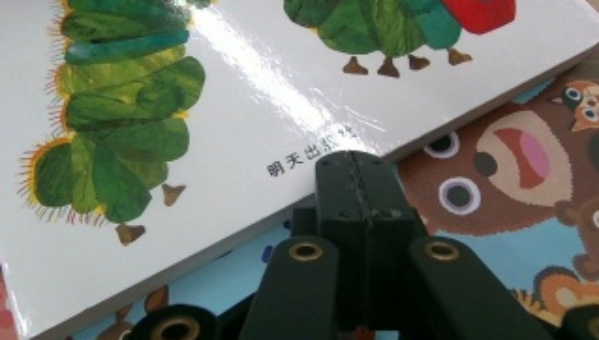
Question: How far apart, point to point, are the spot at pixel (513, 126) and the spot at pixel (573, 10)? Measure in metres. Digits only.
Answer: 0.035

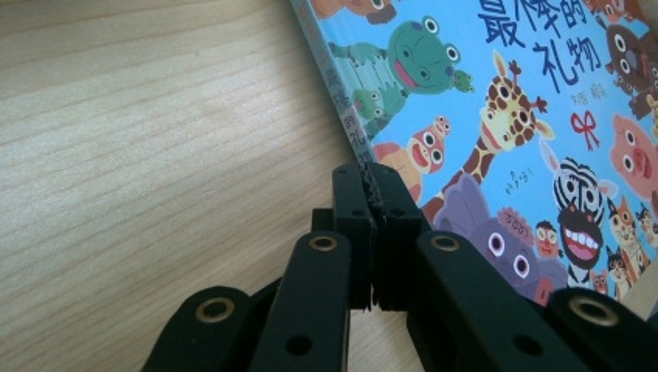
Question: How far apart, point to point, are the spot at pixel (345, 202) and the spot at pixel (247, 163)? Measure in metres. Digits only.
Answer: 0.047

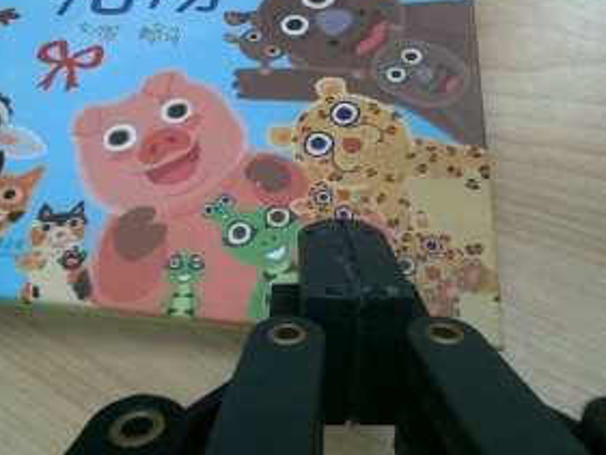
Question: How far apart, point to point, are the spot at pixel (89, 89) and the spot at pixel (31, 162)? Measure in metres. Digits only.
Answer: 0.029

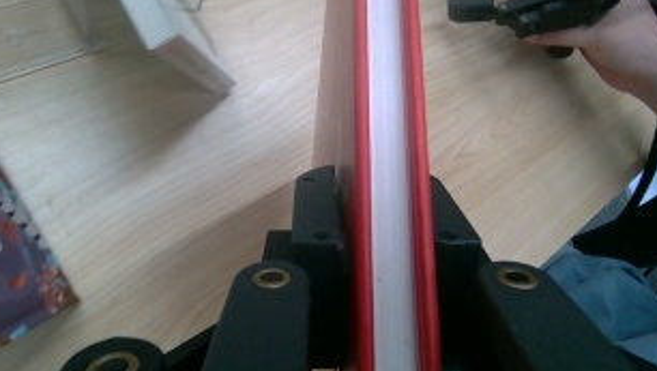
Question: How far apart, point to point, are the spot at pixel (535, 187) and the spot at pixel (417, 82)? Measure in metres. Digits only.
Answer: 0.404

